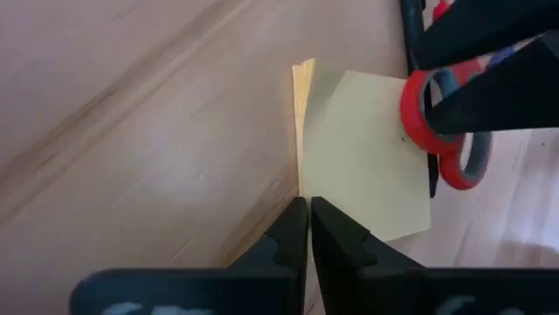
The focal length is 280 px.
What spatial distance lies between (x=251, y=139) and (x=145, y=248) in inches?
1.78

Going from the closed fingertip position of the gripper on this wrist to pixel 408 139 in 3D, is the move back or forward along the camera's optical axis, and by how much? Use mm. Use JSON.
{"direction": "forward", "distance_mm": 22}

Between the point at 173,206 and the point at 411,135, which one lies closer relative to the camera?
the point at 173,206

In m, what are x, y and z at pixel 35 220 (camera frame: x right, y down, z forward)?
(-0.061, 0.015, 0.069)

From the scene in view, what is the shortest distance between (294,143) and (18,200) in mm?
78

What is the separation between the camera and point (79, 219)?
7.4 cm

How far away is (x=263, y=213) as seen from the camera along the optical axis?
9.8cm

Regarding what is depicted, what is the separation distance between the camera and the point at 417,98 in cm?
12.4

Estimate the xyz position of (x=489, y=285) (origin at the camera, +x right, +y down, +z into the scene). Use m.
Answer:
(0.026, 0.015, 0.035)

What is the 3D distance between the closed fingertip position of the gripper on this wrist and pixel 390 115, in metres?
0.058

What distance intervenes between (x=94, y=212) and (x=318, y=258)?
0.065 metres

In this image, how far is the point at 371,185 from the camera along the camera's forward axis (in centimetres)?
12.0

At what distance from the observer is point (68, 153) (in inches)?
2.85

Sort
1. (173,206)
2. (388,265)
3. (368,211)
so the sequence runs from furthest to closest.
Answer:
(368,211) → (173,206) → (388,265)

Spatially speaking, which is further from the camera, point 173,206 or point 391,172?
point 391,172

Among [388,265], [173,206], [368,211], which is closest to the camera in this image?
[388,265]

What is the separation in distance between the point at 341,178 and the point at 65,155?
0.089 metres

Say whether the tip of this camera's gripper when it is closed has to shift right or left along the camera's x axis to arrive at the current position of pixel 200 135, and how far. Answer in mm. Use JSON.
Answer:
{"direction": "left", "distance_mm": 36}

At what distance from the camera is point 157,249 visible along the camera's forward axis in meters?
0.082

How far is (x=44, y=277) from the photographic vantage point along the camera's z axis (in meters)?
0.070

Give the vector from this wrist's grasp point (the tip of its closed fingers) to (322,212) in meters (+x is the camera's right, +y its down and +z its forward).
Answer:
(0.003, -0.003, -0.020)

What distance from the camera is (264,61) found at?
0.318 ft

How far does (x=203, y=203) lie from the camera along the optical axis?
0.291ft

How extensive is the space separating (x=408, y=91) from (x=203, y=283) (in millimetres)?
122

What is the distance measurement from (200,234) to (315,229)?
3.6 cm

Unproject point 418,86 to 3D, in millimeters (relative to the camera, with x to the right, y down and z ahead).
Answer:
(61, -33, 124)

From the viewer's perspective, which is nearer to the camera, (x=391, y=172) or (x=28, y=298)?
(x=28, y=298)
